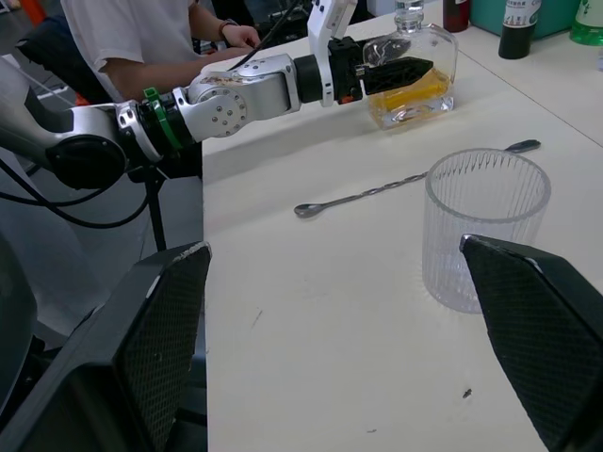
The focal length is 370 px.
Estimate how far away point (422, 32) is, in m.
0.386
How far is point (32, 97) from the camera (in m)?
0.326
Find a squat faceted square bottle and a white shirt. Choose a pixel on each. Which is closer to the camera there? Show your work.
Squat faceted square bottle: pixel (428, 98), depth ~ 41.9 cm
White shirt: pixel (147, 32), depth ~ 82.9 cm
Compare the depths: 41.9 < 82.9
Closer: squat faceted square bottle
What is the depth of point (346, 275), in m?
0.302
